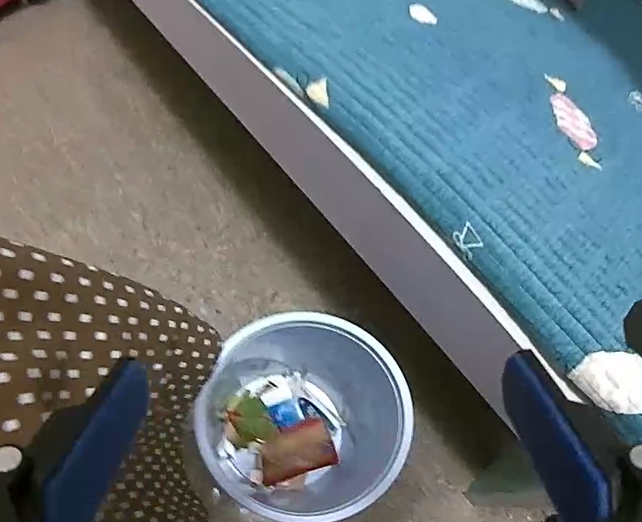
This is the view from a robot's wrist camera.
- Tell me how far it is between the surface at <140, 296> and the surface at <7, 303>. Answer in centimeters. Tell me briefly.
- It's about 9.0 centimeters.
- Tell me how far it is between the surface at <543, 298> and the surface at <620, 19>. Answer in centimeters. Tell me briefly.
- It's about 76.2 centimeters.
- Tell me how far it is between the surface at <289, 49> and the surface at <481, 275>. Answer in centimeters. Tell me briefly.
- It's about 33.4 centimeters.
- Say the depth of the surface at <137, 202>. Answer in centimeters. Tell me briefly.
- Maybe 86.9 centimeters.
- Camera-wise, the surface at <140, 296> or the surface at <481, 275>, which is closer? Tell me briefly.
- Looks like the surface at <140, 296>.
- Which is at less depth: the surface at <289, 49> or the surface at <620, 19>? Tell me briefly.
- The nearer one is the surface at <289, 49>.
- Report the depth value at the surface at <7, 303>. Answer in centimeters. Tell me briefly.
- Its depth is about 14.7 centimeters.
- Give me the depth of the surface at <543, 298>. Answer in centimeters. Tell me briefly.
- Depth: 42.4 centimeters.
